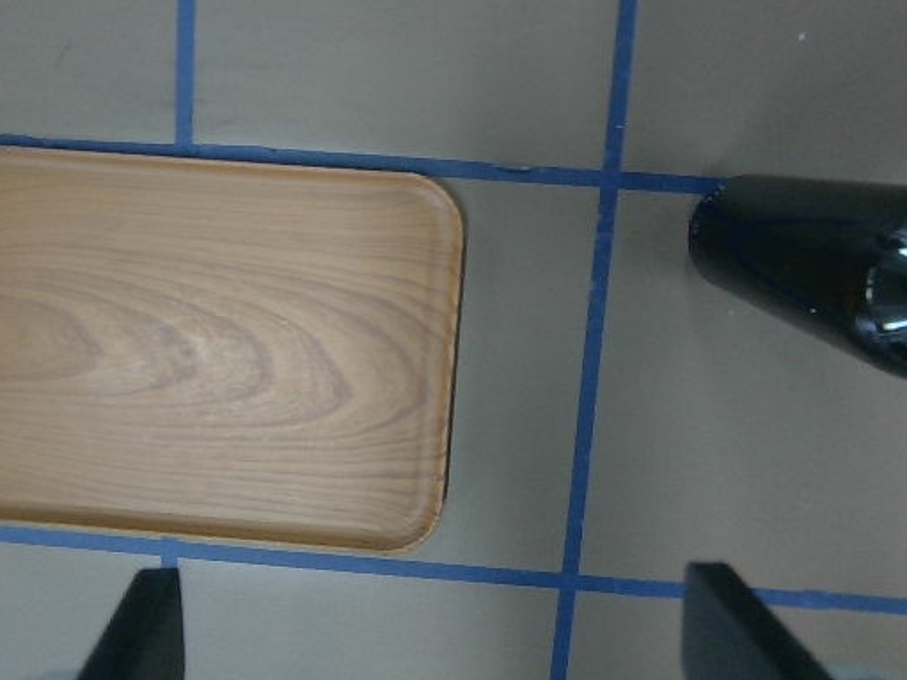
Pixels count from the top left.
Estimate how far the tray seen at (190, 348) sits to the left or right of the gripper tips. Answer: 4 inches left
distance camera the tray seen at (190, 348) Answer: 19 inches
